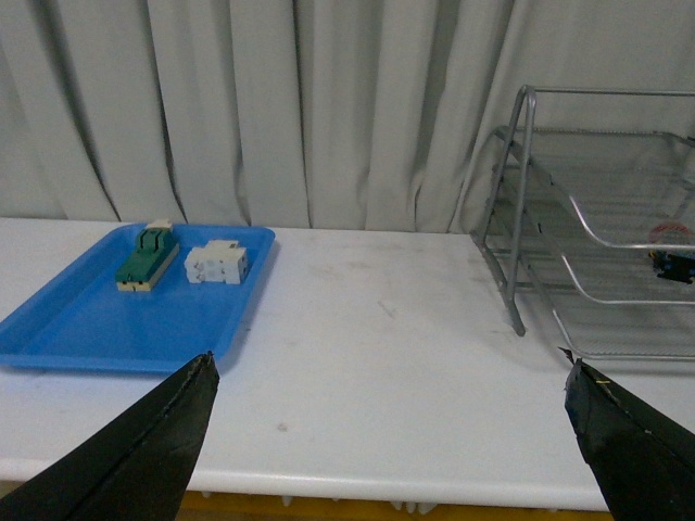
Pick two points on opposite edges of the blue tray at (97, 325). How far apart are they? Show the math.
True span ≈ 26.7 cm
Edges: (32, 296), (248, 302)
Span in pixels = √((248 − 32)² + (302 − 296)²) = 216 px
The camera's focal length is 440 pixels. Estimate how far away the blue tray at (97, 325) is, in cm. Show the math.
Distance from the camera = focal length × true span ÷ span in pixels = 440 × 26.7 ÷ 216 = 54.4 cm
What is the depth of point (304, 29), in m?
0.583
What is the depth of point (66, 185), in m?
0.711
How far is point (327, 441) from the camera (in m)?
0.391
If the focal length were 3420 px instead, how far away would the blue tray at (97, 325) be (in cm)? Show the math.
Distance from the camera = focal length × true span ÷ span in pixels = 3420 × 26.7 ÷ 216 = 422.8 cm
